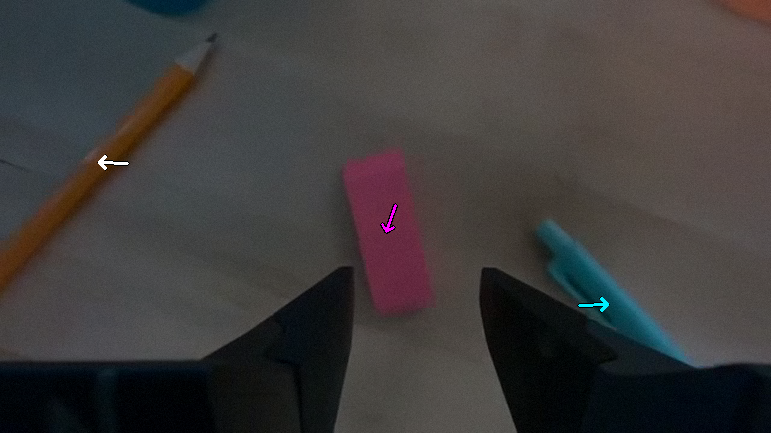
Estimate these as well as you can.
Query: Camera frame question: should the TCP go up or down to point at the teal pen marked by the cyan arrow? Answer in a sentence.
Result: From the wrist cam's viewpoint, getting the tool on the teal pen marked by the cyan arrow means going down.
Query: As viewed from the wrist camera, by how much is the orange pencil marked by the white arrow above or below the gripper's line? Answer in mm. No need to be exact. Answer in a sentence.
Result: Relative to where the jaws point in the wrist view, the orange pencil marked by the white arrow is 31 mm up.
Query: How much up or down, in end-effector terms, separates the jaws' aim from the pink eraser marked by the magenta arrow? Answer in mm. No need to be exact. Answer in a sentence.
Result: For the arm to point straight at the pink eraser marked by the magenta arrow, its up/down shift in the gripper's own frame is 10 mm up.
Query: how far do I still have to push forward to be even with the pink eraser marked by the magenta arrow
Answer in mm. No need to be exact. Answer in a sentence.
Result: To be level with the pink eraser marked by the magenta arrow, the gripper must still advance 18 mm.
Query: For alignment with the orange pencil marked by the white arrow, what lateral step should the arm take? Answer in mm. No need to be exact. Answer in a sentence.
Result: Lining my fingers up with the orange pencil marked by the white arrow takes a sideways move of 100 mm left.
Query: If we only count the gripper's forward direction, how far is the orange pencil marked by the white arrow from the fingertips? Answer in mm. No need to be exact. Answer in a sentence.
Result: The remaining forward travel before the fingers are even with the orange pencil marked by the white arrow is 22 mm.
